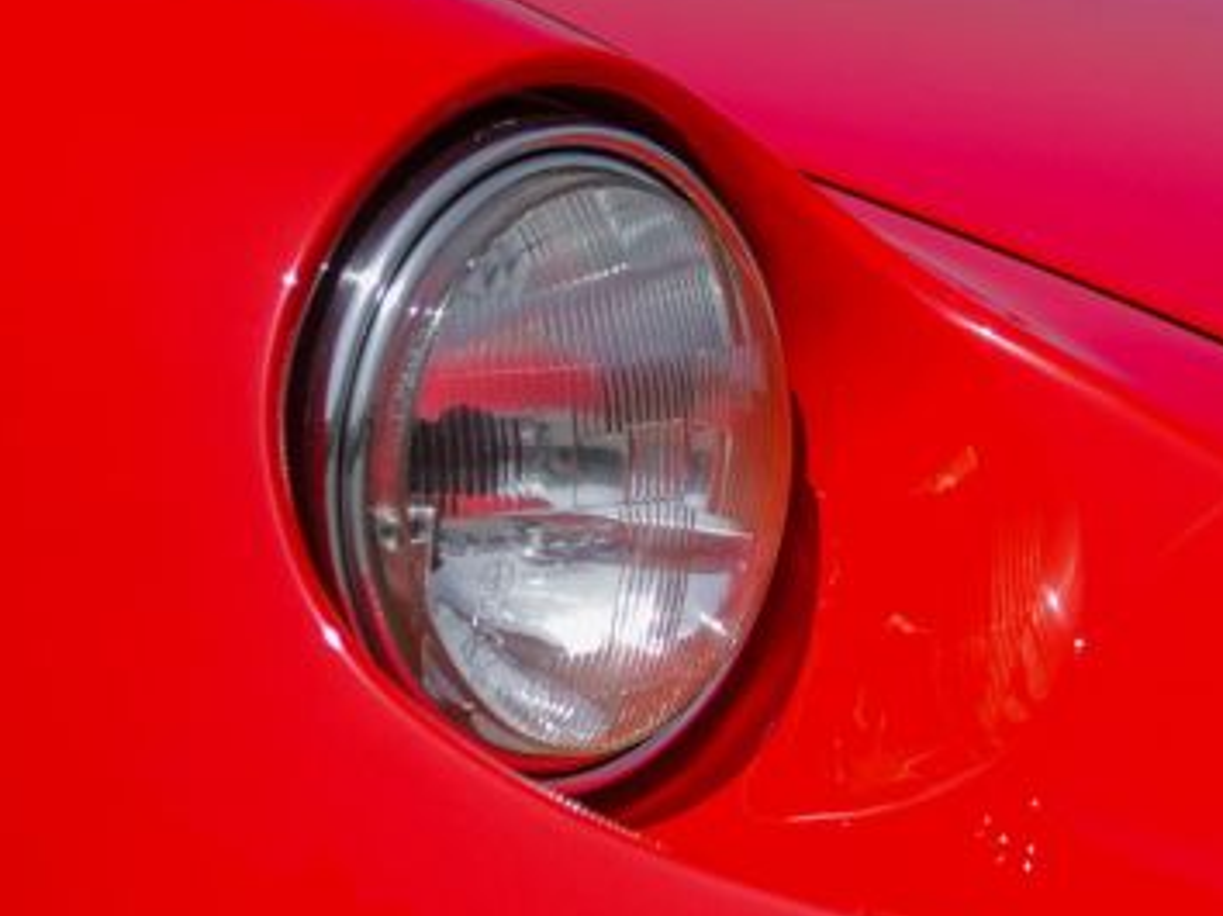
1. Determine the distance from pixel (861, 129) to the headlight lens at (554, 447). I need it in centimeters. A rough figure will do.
18 centimeters
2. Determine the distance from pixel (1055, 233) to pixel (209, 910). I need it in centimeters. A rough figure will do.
33 centimeters
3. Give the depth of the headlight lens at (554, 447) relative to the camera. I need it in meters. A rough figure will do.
1.33 meters
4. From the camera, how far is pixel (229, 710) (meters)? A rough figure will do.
1.30 meters
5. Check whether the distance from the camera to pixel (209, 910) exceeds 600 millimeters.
yes
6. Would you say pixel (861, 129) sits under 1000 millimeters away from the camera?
no
